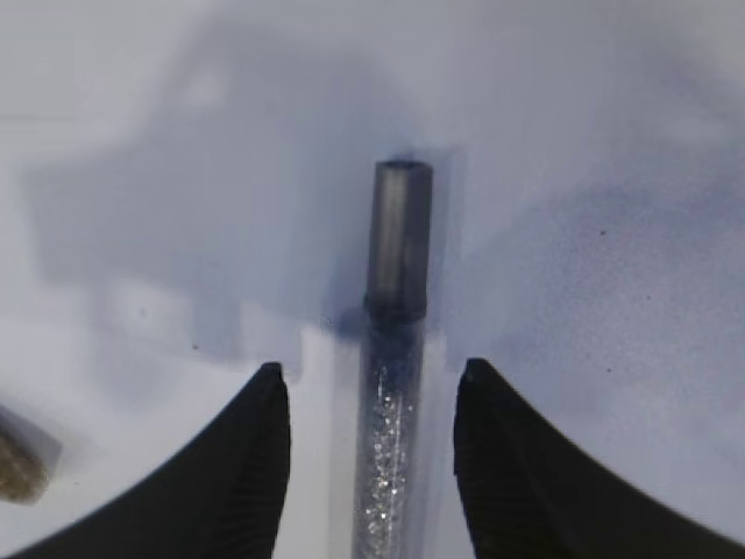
How does the arm need to move the fingertips, in the gripper frame, to reach the silver glitter glue at (394, 349)? Right: 0.5 cm, then up: 0.4 cm, then forward: 0.4 cm.
